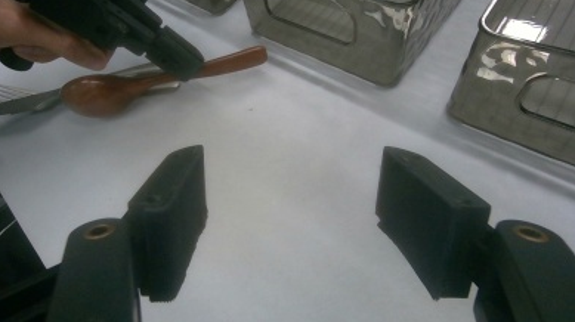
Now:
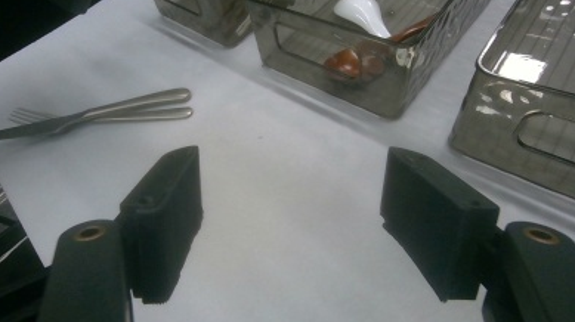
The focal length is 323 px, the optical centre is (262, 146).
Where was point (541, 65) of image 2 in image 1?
[546, 26]
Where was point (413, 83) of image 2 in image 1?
[410, 48]
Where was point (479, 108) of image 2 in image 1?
[480, 73]
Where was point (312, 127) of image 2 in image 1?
[305, 98]
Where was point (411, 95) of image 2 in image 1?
[409, 61]
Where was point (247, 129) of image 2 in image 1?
[238, 101]
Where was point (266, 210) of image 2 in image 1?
[259, 184]
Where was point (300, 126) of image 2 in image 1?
[293, 96]
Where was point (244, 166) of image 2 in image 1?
[235, 139]
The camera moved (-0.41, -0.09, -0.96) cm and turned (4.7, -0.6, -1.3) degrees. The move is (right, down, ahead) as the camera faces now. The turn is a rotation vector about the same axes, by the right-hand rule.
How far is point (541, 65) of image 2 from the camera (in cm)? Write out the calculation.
Match in image 1: (546, 26)
Lens distortion: small
Corrected for the turn = (546, 26) rotated by (-4.7, 0.6, 1.3) degrees = (547, 61)
Parallax in x = 547 - 541 = 6 px, too small to triangulate
Depth ≈ 26.4 cm
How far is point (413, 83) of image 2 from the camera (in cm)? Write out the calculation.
Match in image 1: (410, 48)
Lens distortion: small
Corrected for the turn = (410, 48) rotated by (-4.7, 0.6, 1.3) degrees = (413, 79)
Parallax in y = 79 - 83 = -4 px, too small to triangulate
Depth ≈ 24.1 cm
